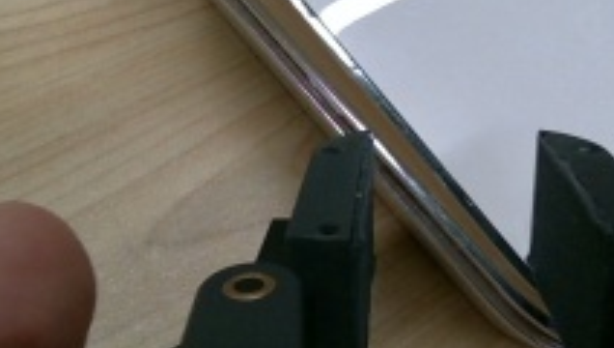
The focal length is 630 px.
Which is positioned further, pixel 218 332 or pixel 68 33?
pixel 68 33

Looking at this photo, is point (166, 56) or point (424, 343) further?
point (166, 56)

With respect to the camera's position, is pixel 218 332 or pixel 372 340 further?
pixel 372 340

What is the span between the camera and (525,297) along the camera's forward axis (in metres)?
0.090

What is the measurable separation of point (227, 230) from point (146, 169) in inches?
0.80

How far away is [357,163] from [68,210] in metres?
0.063

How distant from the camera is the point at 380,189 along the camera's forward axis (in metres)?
0.117

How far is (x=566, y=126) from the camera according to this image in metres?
0.143

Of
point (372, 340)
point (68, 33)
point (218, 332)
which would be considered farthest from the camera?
point (68, 33)

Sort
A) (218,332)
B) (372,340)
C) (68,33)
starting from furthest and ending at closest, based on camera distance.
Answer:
(68,33)
(372,340)
(218,332)

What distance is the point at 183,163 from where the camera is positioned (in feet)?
0.432

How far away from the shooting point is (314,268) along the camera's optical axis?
0.073 m

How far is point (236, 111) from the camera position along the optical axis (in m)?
0.139

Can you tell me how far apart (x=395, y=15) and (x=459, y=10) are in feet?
0.057

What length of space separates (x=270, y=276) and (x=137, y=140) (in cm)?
7.1

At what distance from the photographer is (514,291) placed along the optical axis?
0.297ft

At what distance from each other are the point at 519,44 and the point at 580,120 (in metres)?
0.025

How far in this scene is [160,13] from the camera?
14.9 centimetres

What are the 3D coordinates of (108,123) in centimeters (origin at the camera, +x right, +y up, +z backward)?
(-3.9, 1.0, -13.4)

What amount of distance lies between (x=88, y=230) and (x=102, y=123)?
0.076 feet

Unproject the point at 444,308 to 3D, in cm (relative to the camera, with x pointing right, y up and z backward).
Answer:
(2.8, -2.7, -12.4)

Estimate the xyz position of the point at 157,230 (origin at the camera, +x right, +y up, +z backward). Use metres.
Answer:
(-0.027, -0.011, -0.124)

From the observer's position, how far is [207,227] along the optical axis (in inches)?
4.95
